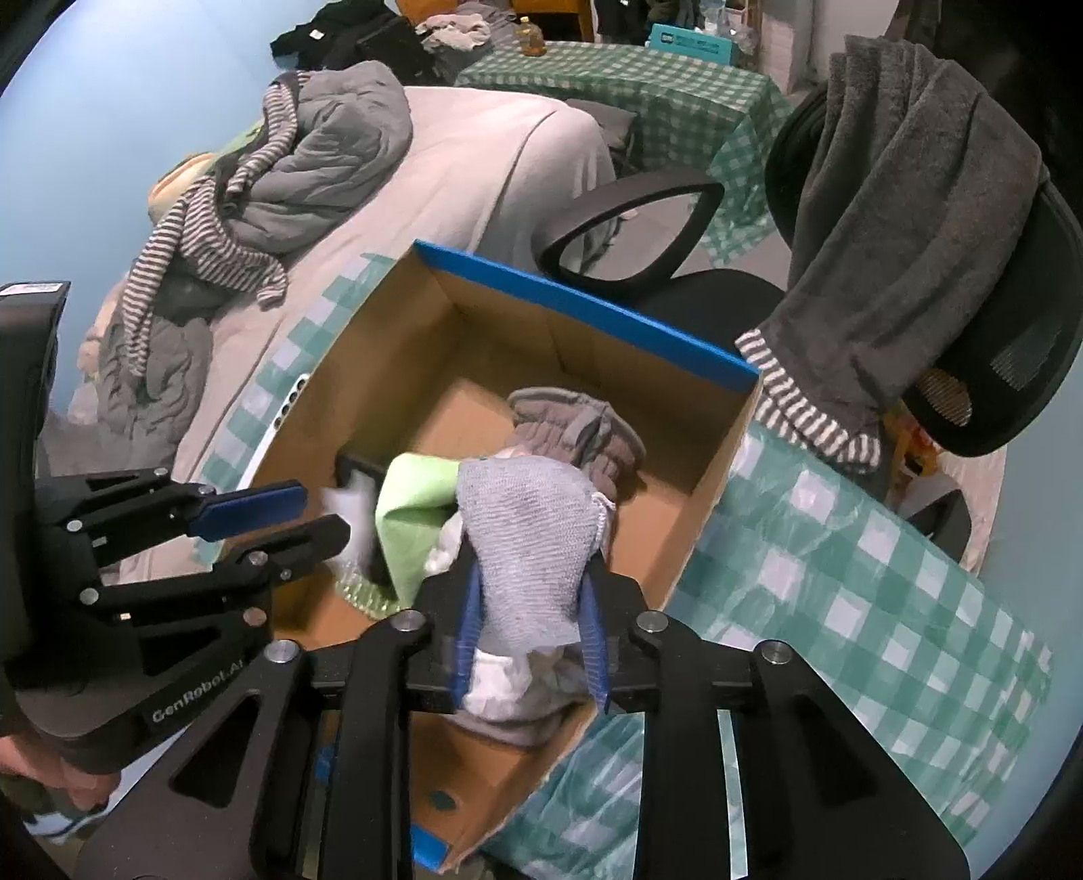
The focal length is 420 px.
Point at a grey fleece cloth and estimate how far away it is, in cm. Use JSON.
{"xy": [535, 518], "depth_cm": 9.9}
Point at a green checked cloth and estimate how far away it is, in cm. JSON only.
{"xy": [712, 117], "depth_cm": 87.8}
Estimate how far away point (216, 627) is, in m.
0.081
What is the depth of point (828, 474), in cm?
24.2
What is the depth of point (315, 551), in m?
0.136
